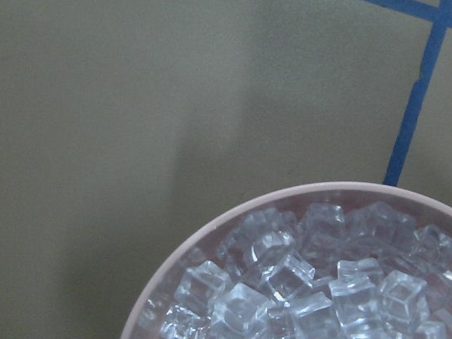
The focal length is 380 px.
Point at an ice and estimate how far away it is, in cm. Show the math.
Pixel: (404, 307)
Endpoints: (404, 273), (404, 332)
Apparent size = 332 - 273 = 59 px
True size ~ 3.0 cm
Depth = focal length * true size / apparent size = 380 * 3.0 / 59 = 19.3 cm
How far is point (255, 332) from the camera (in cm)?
20.8
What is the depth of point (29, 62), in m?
0.25
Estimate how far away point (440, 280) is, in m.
0.21
